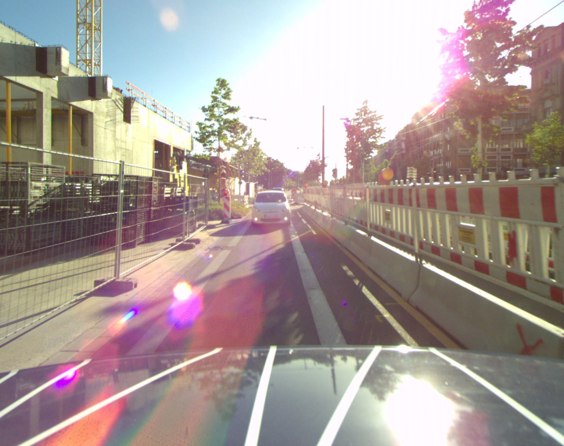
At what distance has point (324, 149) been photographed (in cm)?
3070

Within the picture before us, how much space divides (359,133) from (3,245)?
1563cm

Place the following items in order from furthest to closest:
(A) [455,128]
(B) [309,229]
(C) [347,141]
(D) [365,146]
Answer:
(C) [347,141], (D) [365,146], (B) [309,229], (A) [455,128]

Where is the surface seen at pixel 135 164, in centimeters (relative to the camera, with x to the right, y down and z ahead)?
(-1036, -413, 2118)

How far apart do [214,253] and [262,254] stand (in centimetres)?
133

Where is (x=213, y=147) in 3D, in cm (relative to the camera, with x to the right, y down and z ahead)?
(-436, -475, 1899)

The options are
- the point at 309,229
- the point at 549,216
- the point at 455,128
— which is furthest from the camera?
the point at 309,229

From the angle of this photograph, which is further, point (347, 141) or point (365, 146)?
point (347, 141)

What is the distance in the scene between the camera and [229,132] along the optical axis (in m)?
17.0

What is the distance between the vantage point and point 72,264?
6825mm

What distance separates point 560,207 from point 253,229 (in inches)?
598

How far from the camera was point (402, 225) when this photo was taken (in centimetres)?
461

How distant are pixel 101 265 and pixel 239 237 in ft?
15.7

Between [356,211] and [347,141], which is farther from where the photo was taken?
[347,141]

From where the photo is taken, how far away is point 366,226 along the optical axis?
6.46m

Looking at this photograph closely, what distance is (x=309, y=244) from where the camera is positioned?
9220 mm

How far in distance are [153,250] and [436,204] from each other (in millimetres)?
7419

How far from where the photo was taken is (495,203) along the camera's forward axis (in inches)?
861

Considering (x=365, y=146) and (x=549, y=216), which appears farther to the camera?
(x=365, y=146)

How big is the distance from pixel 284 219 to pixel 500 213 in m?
11.2

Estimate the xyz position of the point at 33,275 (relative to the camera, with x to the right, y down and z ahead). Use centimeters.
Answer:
(-477, 100, 594)

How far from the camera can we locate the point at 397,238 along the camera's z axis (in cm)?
486

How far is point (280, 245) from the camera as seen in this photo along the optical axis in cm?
919
